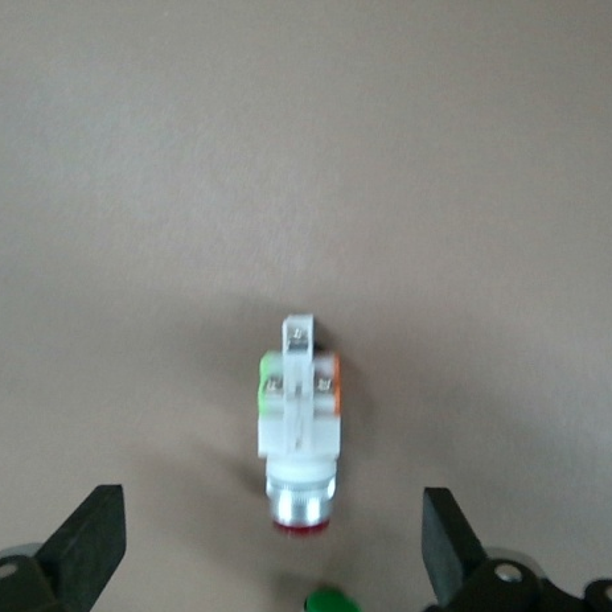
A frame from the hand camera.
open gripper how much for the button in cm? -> 3.1
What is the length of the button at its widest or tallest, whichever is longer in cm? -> 8.4
